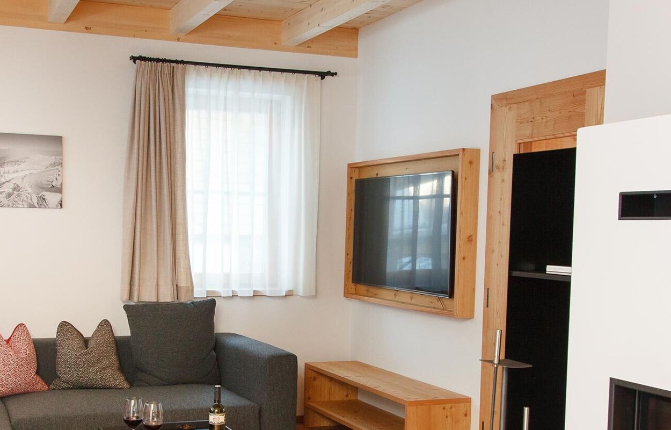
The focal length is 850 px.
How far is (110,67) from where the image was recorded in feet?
17.9

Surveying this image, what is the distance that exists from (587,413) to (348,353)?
11.9 ft

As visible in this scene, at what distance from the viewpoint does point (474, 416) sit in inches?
183

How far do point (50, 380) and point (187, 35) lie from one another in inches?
94.8

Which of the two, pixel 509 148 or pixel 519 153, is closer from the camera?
pixel 519 153

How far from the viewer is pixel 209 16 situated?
5.06 m

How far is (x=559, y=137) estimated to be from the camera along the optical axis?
13.7 ft

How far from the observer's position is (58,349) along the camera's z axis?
484 cm

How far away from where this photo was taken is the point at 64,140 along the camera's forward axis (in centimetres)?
529

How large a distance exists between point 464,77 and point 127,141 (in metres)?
2.13

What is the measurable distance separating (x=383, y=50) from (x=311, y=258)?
1493 mm

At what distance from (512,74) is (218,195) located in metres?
2.13

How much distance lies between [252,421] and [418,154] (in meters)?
1.84

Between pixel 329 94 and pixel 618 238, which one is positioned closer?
pixel 618 238

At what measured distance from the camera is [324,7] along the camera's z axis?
5302mm

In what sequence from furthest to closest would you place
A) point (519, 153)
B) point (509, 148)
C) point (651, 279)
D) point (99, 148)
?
1. point (99, 148)
2. point (509, 148)
3. point (519, 153)
4. point (651, 279)

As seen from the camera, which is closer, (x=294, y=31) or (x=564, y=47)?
(x=564, y=47)

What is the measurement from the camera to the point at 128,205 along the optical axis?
5326mm

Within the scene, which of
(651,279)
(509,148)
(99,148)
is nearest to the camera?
(651,279)

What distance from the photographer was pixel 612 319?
8.42 feet

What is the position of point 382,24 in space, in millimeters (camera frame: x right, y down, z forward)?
(306, -1269, 5874)

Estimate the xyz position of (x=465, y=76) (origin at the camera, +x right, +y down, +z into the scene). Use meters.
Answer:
(0.72, -0.77, 4.90)

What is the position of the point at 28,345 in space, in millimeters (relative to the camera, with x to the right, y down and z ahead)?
(-1783, 752, 4744)
